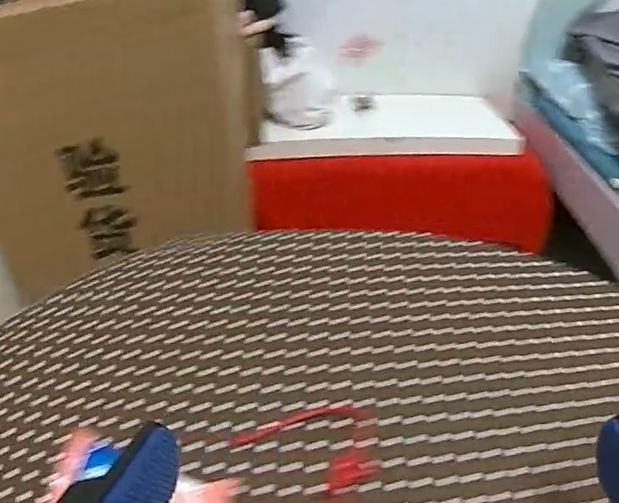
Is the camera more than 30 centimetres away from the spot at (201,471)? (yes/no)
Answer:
No
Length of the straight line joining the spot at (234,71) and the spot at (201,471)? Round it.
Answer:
76 centimetres
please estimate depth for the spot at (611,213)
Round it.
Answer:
102 centimetres
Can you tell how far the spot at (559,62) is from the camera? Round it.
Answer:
133 centimetres
